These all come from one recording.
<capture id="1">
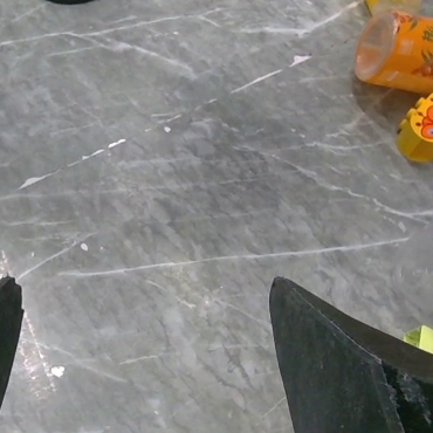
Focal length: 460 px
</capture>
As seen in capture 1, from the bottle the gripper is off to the left.
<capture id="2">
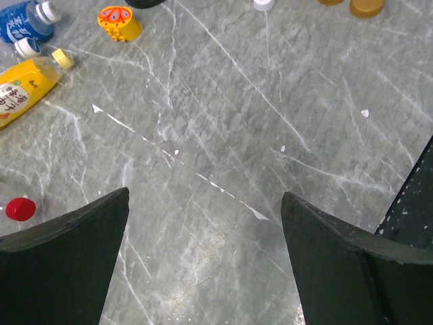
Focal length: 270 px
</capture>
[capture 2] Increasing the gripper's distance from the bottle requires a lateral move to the right.
